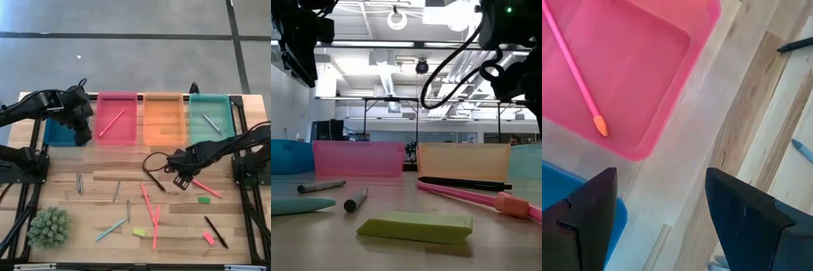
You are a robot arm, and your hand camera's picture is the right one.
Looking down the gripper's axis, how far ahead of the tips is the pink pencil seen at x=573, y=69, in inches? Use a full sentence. The along-axis distance from the fingertips to the pink pencil seen at x=573, y=69 works out to 7.9 in.
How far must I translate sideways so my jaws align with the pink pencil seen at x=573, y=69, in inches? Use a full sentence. Laterally, the pink pencil seen at x=573, y=69 lies away from the gripper tips by 3.7 in left.
